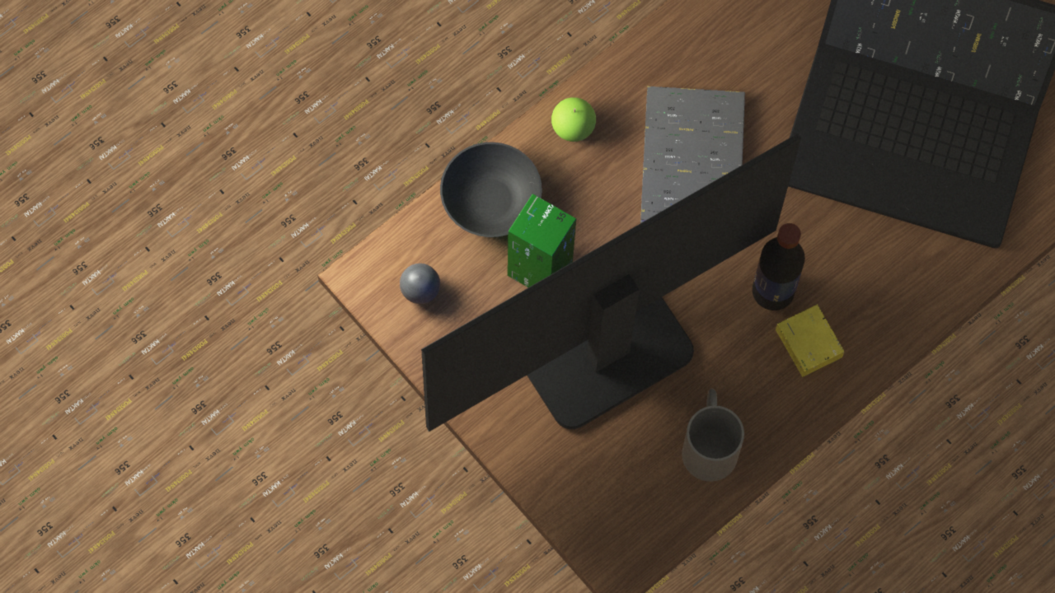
How much distance separates the camera from the ball at (419,283)? Reply in plain English. 411cm or so.
the camera and the mug at (712,441) more than 640cm apart? (Y/N) N
Would you say the point at (518,376) lies more than 290cm from where the camera is? (Y/N) Y
what is distance of the book at (688,142) to the camera
Reply in plain English. Somewhere near 423cm.
From the camera, how far is the box at (809,340)? Reply in plain English. Approximately 412cm.
Next: the point at (683,282) or the point at (118,315), which is closer to the camera? Reply in plain English. The point at (683,282) is in front.
What is the distance between the camera and the point at (740,319)? Reply in plain English. Around 416cm.
